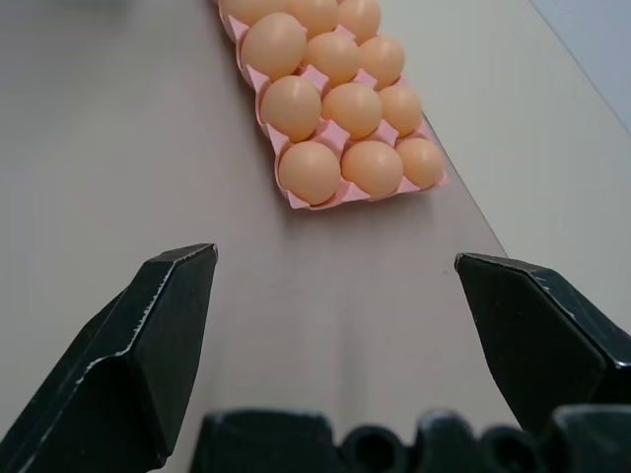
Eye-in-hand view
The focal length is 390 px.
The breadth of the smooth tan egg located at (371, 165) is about 1.6 inches.
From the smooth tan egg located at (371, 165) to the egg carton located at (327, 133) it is 1.4 inches.
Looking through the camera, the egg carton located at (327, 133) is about 10.2 inches away.
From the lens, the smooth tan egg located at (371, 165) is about 10.1 inches away.
